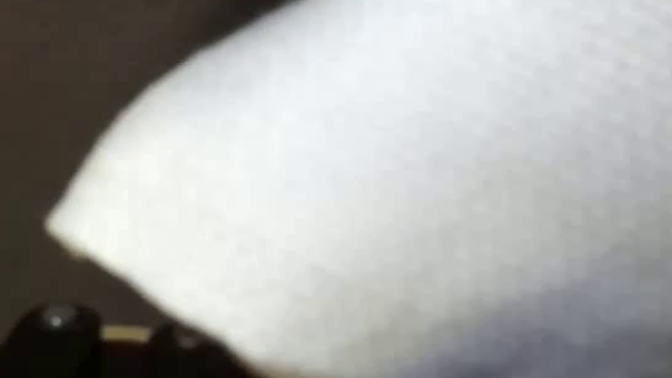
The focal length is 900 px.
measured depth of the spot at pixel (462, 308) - 12 centimetres.
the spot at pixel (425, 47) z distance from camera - 12 centimetres.
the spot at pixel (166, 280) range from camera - 12 centimetres.
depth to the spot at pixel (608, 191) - 12 centimetres.
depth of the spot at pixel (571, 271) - 12 centimetres.
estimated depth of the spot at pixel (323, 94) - 12 centimetres.
